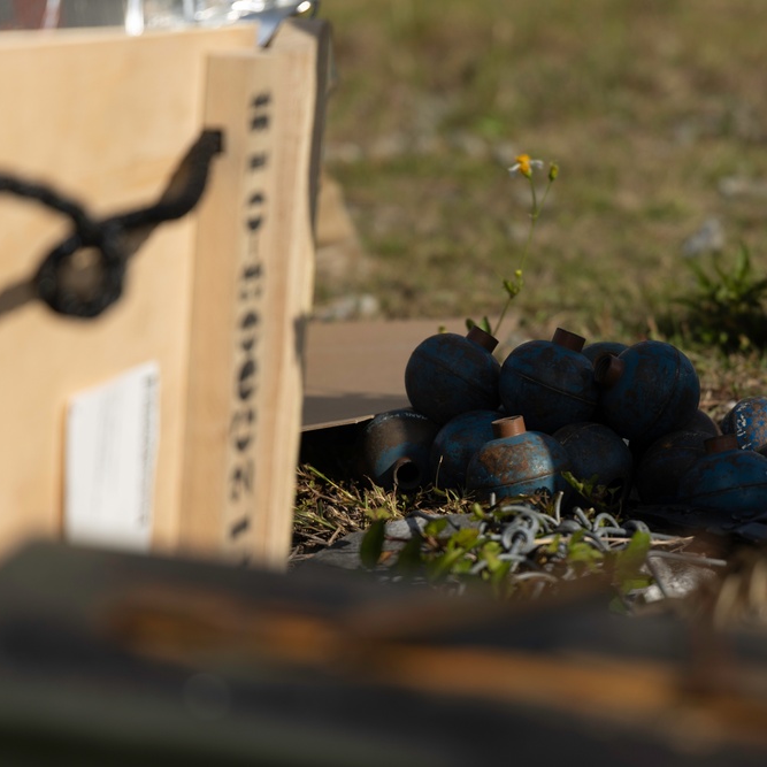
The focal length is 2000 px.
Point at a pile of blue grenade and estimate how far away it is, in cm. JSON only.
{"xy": [588, 431], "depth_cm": 139.5}
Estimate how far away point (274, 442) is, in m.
1.016
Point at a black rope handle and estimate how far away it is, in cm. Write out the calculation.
Pixel: (100, 229)
Endpoints: (36, 270), (206, 185)
Span in the image = √((206 − 36)² + (270 − 185)²) = 190 px
Actual span ≈ 8.4 cm
Depth = focal length × actual span / span in the image = 2000 × 8.4 / 190 = 88.4 cm
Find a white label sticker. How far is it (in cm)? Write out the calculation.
Pixel: (113, 461)
Endpoints: (104, 546), (127, 372)
Span in the image = √((127 − 104)² + (546 − 372)²) = 176 px
Actual span ≈ 8.3 cm
Depth = focal length × actual span / span in the image = 2000 × 8.3 / 176 = 94.3 cm
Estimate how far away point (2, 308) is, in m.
0.863
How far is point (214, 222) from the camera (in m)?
0.975
